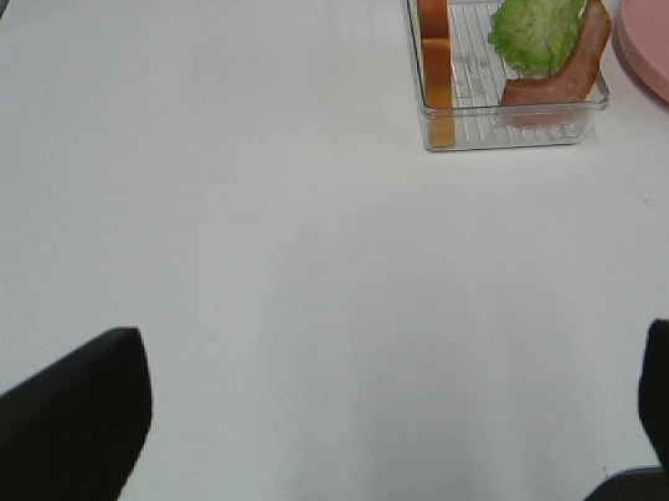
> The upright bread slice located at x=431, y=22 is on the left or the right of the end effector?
right
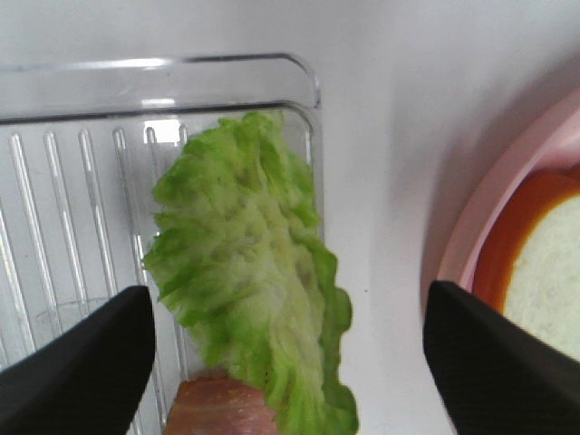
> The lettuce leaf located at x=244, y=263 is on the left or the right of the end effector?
left
